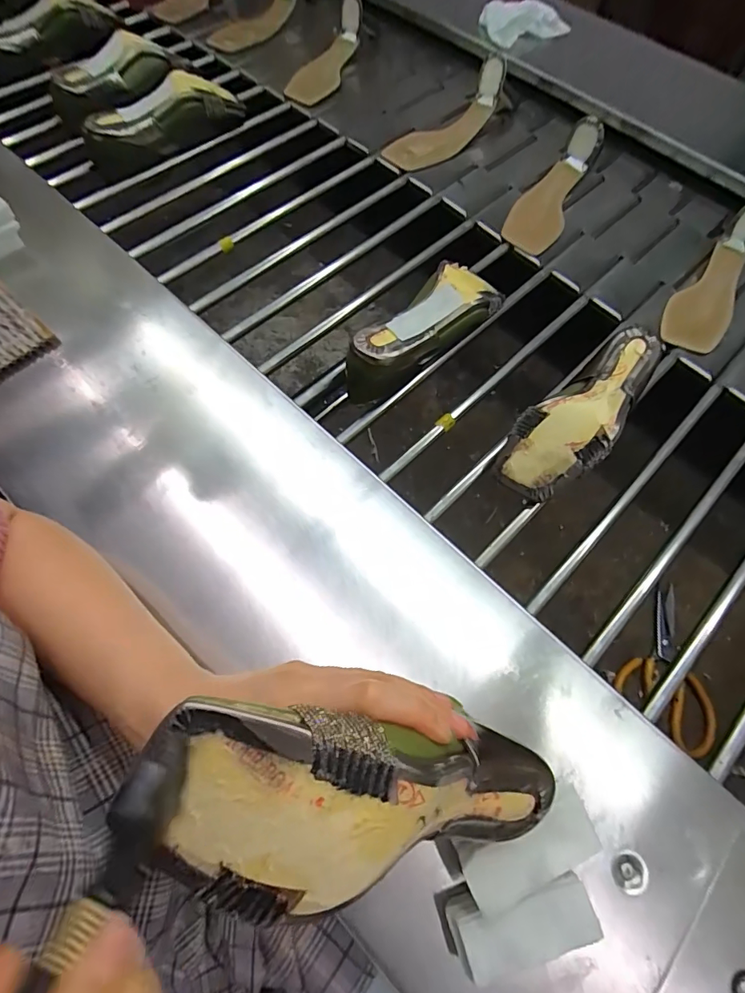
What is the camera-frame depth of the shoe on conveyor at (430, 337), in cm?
52.2
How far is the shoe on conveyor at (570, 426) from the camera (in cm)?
48.4
